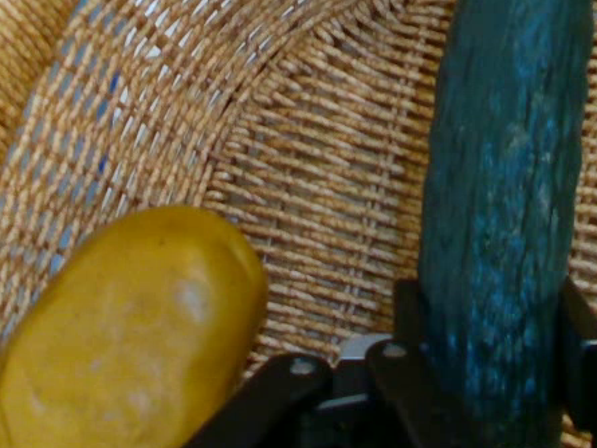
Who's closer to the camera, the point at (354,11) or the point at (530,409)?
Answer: point at (530,409)
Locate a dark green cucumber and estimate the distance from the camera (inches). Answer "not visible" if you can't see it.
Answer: (510,157), 6.0 inches
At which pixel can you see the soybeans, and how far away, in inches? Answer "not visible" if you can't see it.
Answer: not visible
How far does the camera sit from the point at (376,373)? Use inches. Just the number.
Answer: 5.0
